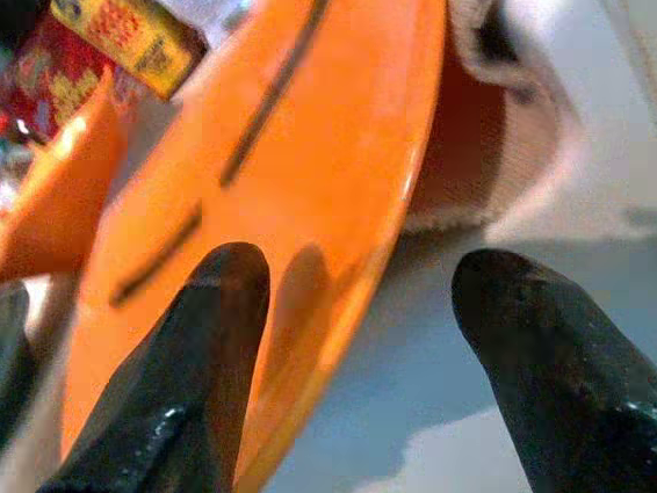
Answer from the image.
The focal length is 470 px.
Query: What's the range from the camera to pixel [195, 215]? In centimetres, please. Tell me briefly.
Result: In camera coordinates, pixel [195, 215] has a depth of 19.5 centimetres.
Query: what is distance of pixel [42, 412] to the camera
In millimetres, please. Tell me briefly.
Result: Measured from the camera, pixel [42, 412] is 243 millimetres away.
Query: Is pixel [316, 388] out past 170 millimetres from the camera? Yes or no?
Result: no
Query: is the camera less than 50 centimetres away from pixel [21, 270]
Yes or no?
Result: yes
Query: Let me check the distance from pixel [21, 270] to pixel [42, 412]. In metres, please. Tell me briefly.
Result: The straight-line distance between pixel [21, 270] and pixel [42, 412] is 0.103 metres.
